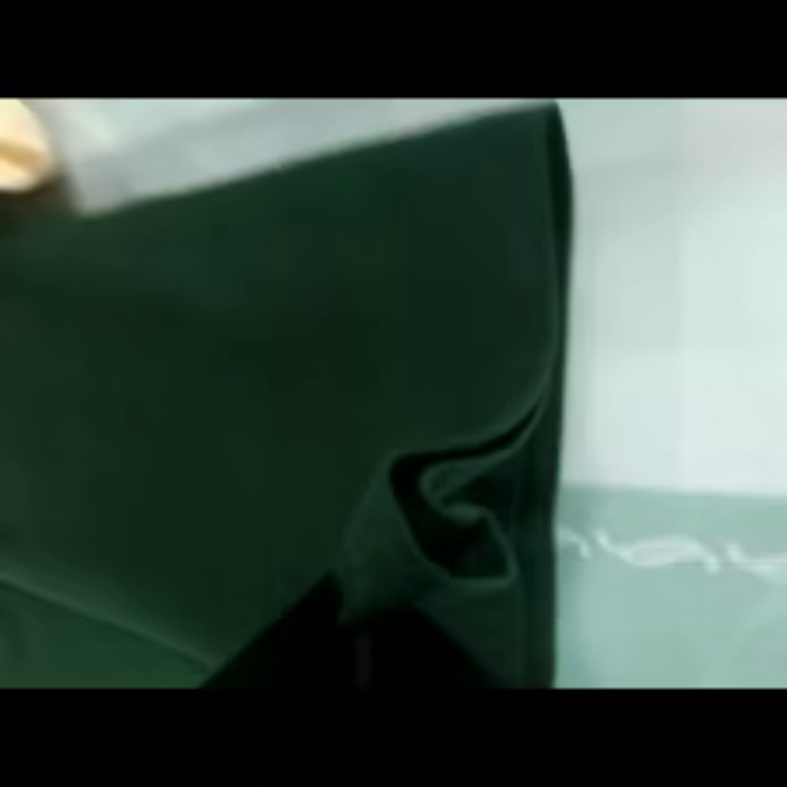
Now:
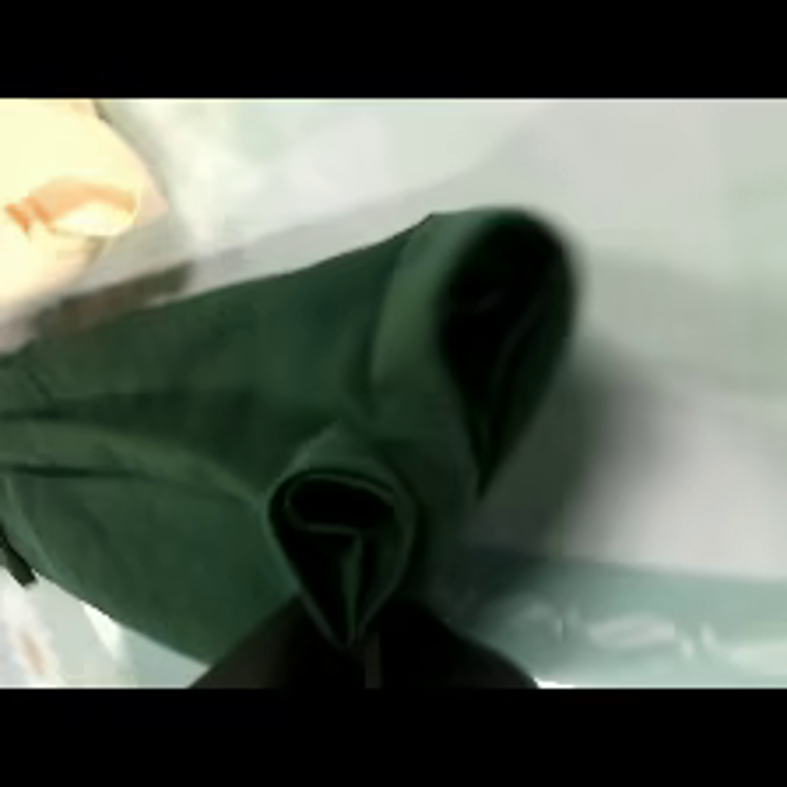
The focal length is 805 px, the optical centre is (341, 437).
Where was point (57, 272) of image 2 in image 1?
out of view
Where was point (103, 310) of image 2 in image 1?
out of view
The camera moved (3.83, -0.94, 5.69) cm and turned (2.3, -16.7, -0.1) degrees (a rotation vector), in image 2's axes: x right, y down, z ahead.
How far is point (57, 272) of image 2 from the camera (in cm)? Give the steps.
Match in image 1: out of view, so can't triangulate
Depth ~ 30.3 cm
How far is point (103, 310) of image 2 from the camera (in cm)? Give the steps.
Match in image 1: out of view, so can't triangulate
Depth ~ 34.4 cm
